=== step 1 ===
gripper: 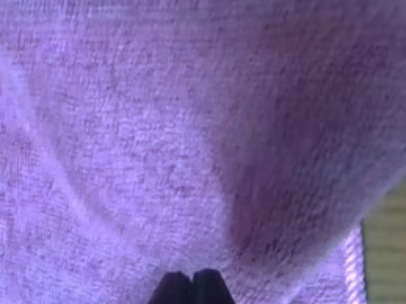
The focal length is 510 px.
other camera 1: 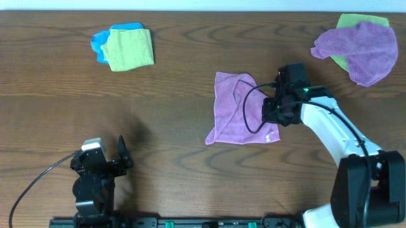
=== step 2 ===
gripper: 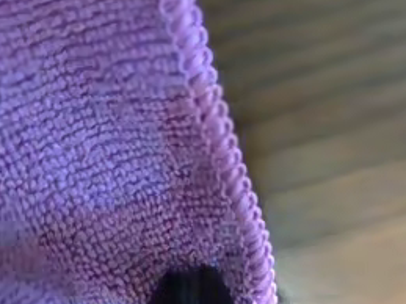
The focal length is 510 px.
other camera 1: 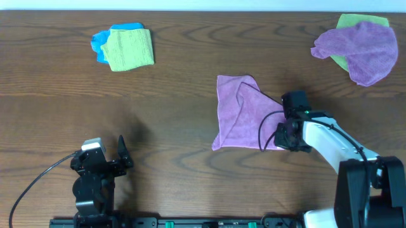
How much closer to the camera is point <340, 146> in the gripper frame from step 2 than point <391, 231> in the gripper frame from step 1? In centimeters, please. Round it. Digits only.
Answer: 5
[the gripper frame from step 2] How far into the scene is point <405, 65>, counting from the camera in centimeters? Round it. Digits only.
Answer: 9
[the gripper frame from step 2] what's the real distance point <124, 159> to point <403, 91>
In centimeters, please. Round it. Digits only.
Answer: 5
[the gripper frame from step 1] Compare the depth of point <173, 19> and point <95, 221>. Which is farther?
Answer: point <95, 221>
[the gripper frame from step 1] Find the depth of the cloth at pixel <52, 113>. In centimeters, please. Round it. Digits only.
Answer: 14
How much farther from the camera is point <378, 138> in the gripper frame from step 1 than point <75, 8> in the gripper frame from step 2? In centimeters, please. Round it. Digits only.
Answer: 5
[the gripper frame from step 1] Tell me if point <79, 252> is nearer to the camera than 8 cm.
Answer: No.
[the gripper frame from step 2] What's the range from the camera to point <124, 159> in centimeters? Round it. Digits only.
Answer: 8
